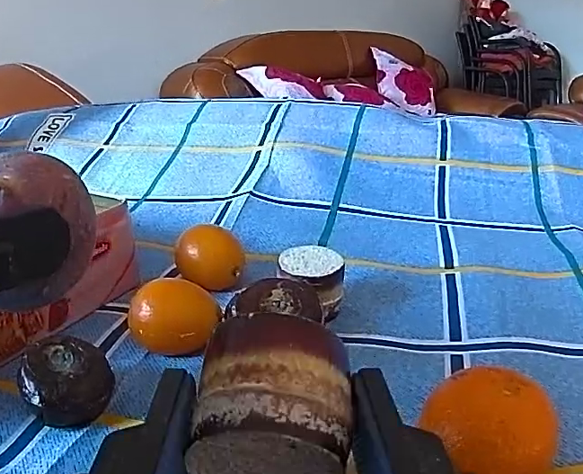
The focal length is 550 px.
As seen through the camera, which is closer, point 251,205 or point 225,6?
point 251,205

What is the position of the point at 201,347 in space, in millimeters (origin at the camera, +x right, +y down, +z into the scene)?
(-39, 48, 234)

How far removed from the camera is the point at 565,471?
0.159m

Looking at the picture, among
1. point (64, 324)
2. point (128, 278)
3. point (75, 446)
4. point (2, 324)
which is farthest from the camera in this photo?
point (128, 278)

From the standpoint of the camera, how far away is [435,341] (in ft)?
0.807

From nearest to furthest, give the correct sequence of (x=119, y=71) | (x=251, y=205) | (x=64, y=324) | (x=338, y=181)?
(x=64, y=324) → (x=251, y=205) → (x=338, y=181) → (x=119, y=71)

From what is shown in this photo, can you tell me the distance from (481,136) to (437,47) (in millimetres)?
3982

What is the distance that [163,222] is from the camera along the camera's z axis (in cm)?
38.9

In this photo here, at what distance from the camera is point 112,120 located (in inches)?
20.94

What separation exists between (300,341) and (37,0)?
2561 millimetres

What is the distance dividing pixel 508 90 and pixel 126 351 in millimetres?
3900

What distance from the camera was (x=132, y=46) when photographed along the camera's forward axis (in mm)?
2513

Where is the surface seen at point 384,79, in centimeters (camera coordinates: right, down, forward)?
(53.9, -89.8, 304.5)

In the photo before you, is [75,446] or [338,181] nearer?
[75,446]

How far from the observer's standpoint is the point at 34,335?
0.239 meters

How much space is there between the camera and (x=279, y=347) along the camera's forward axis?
0.106 m

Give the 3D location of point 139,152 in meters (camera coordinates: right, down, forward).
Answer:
(-0.139, -0.078, 0.490)

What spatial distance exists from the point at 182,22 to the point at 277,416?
2861 millimetres

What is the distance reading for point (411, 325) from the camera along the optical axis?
0.260m

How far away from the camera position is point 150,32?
2.557 metres

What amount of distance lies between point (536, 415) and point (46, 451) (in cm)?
16.6

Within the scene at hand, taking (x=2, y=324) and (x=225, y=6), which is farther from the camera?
(x=225, y=6)

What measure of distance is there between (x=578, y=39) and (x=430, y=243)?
13.744 feet
